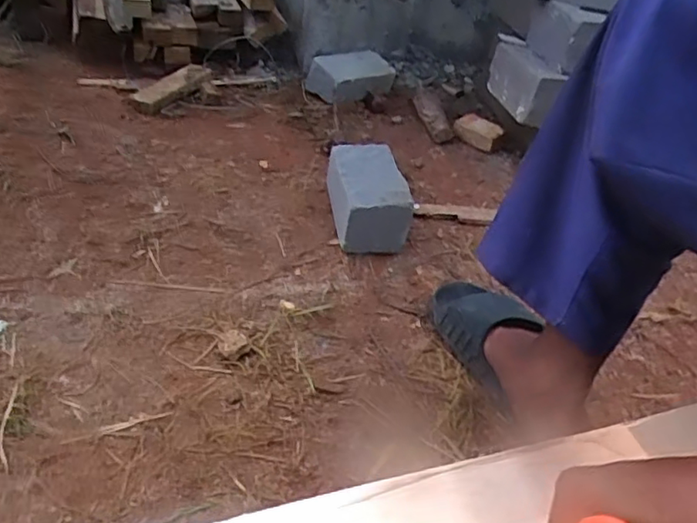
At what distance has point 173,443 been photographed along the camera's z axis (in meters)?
0.652

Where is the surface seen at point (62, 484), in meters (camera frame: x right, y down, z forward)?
(-0.296, 0.231, 0.600)

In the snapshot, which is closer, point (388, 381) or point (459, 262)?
point (388, 381)

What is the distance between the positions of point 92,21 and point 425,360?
1.125 m

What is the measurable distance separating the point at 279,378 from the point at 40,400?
28.1 centimetres

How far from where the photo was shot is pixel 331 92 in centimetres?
141.0

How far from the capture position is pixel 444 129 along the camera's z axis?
1324 mm

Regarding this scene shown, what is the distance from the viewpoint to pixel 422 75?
1602 mm

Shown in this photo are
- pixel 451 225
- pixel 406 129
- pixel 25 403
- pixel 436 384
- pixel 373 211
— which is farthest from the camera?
pixel 406 129

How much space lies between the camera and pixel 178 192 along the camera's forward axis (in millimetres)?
993

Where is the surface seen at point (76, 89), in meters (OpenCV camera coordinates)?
(-0.583, -0.370, 1.243)

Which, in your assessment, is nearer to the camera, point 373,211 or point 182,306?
point 182,306

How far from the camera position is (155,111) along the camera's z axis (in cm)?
123.3

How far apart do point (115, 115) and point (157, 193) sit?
328mm

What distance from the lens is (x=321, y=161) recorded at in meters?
1.157

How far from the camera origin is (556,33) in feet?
3.825

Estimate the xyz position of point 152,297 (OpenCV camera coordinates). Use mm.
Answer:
(-277, 51, 825)

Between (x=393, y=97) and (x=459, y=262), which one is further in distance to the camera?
(x=393, y=97)

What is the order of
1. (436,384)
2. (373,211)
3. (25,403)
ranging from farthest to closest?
(373,211)
(436,384)
(25,403)

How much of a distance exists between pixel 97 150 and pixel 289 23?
73.6 cm

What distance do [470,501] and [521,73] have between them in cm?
101.6

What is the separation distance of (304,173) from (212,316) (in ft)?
1.351

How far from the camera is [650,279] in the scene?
575 millimetres
